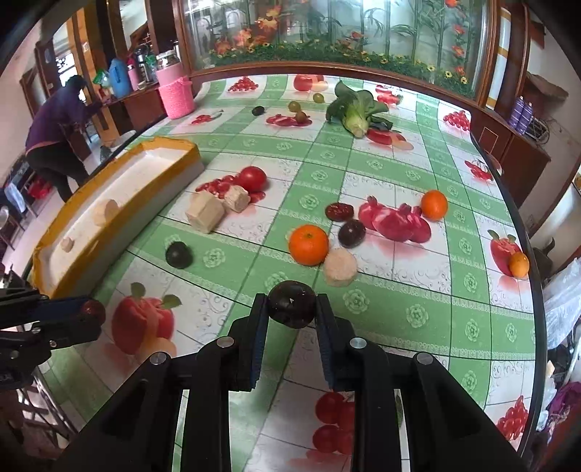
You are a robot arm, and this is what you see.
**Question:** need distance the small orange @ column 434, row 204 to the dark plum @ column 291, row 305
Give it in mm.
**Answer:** 197 millimeters

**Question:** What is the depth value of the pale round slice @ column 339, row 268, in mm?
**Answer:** 177 millimeters

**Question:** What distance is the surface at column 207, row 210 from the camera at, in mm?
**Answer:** 210 millimeters

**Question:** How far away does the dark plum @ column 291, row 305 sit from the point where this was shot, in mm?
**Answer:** 111 millimeters

